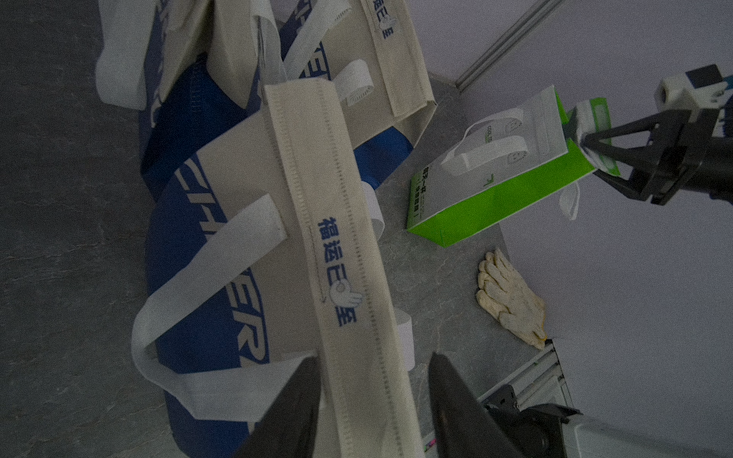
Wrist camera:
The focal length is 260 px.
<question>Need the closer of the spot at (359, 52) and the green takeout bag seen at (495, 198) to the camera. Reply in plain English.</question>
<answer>The closer one is the spot at (359, 52).</answer>
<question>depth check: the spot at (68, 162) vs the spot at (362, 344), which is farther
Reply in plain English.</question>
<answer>My answer is the spot at (68, 162).</answer>
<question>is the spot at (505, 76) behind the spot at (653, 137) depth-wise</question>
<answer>Yes</answer>
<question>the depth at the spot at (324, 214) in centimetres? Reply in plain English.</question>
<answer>13.1 centimetres.</answer>
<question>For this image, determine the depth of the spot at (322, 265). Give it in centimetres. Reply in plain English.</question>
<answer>Depth: 12.9 centimetres.</answer>
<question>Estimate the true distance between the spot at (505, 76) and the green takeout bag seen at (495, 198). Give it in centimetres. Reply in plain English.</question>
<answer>They're about 50.2 centimetres apart.</answer>
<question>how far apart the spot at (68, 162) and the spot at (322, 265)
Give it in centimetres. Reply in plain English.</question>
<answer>The distance is about 34.0 centimetres.</answer>
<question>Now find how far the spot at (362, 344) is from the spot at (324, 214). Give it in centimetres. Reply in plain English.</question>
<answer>approx 6.2 centimetres</answer>
